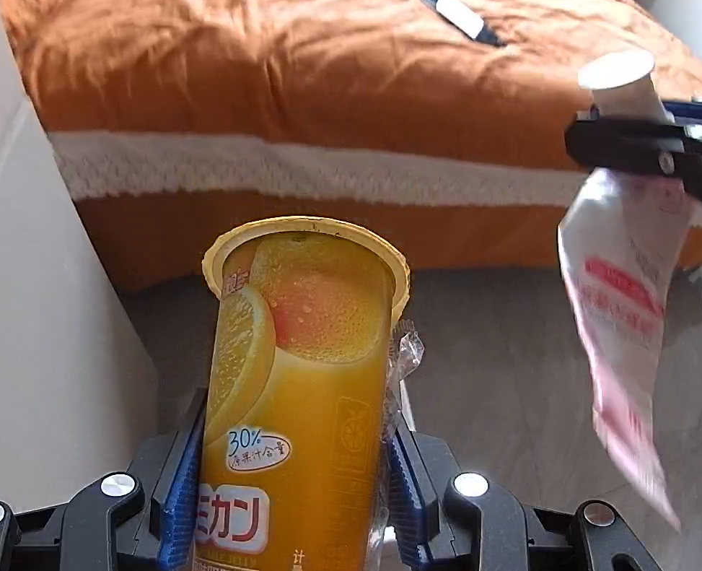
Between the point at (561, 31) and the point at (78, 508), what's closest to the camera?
The point at (78, 508).
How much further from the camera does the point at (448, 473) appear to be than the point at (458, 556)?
~2.0 centimetres.
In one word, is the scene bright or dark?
Bright
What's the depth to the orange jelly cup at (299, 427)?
~8.2 centimetres.
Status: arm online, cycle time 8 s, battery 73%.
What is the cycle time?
8 s
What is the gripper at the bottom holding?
It is holding an orange jelly cup with fruit pictures on it.
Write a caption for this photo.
One gripper holds an orange jelly cup while another holds a pink and white packet near an orange-covered bed.
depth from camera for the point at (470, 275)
~98.1 centimetres.
